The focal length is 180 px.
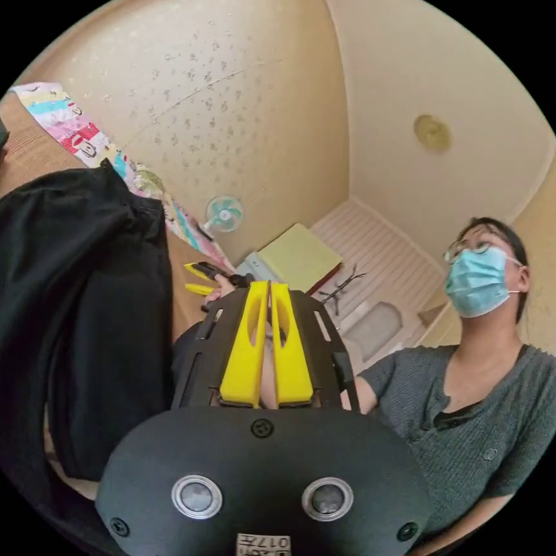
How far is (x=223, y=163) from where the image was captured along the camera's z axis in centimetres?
149.9

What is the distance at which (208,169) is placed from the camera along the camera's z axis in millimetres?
1447

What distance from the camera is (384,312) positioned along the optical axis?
2456 millimetres

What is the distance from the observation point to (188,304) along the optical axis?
1.684 feet

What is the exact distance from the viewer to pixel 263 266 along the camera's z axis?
260.8cm

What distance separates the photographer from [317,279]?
8.200 ft

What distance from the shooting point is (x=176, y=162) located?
1.208 m

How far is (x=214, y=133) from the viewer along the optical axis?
4.043ft

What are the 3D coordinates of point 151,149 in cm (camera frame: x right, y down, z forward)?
(-97.5, -101.6, 98.9)

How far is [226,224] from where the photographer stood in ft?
5.418
